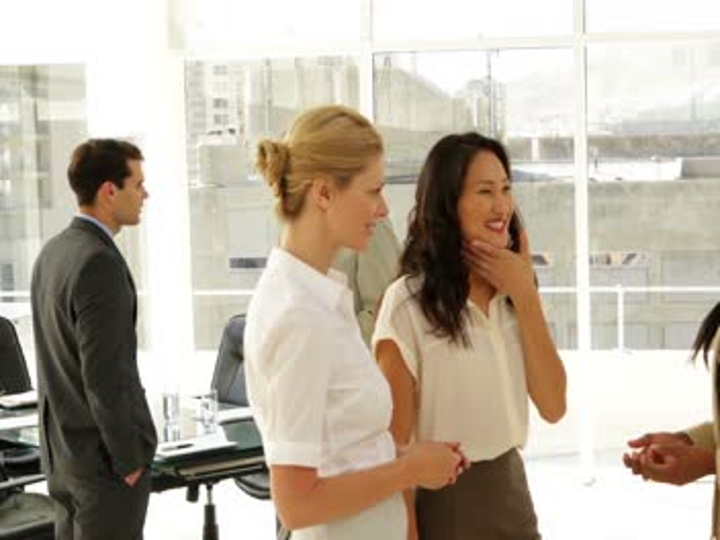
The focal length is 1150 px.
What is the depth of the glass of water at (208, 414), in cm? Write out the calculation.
Endpoints: (205, 392), (210, 433)
Real size ≈ 14.9 cm
Apparent size = √((210 − 205)² + (433 − 392)²) = 41 px
Depth = focal length × real size ÷ apparent size = 1150 × 14.9 ÷ 41 = 417.9 cm
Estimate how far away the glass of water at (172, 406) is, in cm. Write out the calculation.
Endpoints: (171, 392), (171, 421)
Real size ≈ 10.6 cm
Apparent size = 421 − 392 = 29 px
Depth = focal length × real size ÷ apparent size = 1150 × 10.6 ÷ 29 = 420.3 cm
